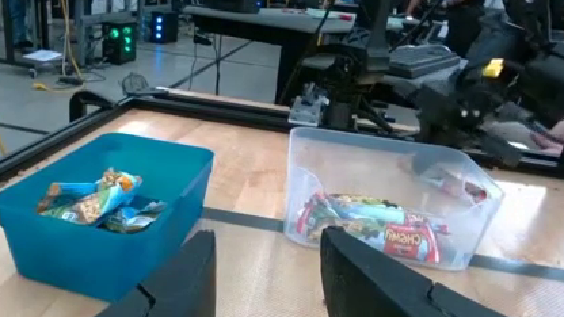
<question>Report the depth value at the surface at (365, 168). Tell me briefly.</question>
<answer>Estimated at 54.0 cm.</answer>
<question>Report the depth value at the surface at (311, 152). Tell me briefly.</question>
<answer>Roughly 54.0 cm from the viewpoint.</answer>
<question>Which is the far one, the surface at (159, 281) or the surface at (263, 163)? Tell me briefly.</question>
<answer>the surface at (263, 163)</answer>
<question>In this picture, how far from the camera is the surface at (6, 167)? Tell me briefly.</question>
<answer>Estimated at 45.5 cm.</answer>
<question>From where the camera is, is the surface at (342, 267) the more distant one compared to the surface at (227, 109)?</question>
<answer>no</answer>
